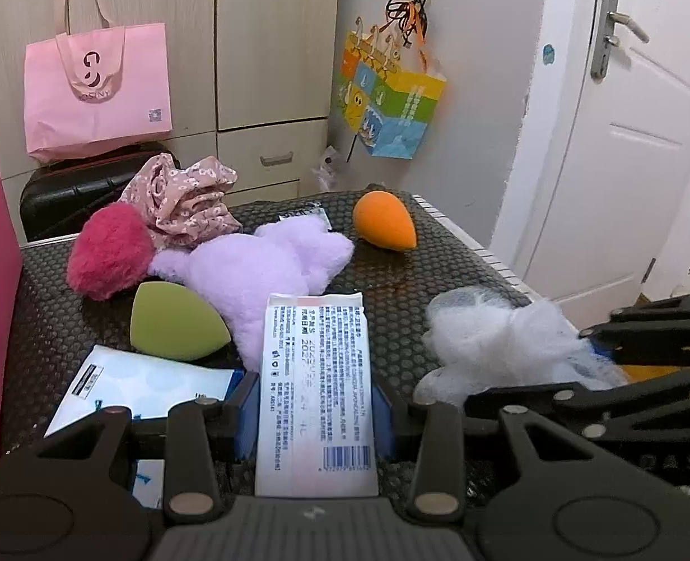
Please identify which of the surface at (378, 310) and the surface at (639, 183) is nearest the camera. Reply in plain English.

The surface at (378, 310) is in front.

Tell me if the surface at (571, 67) is beyond 400 mm from the camera.

Yep

Compute the depth difference, the surface at (560, 86) minus the surface at (504, 379). Reply in plain English.

Around 456 mm deeper.

Please report the distance between the lens and the surface at (450, 193). Reply in plain English.

832 mm from the camera.

For this image, determine the depth of the surface at (637, 329). Reply in plain English.

I'd say 162 mm.

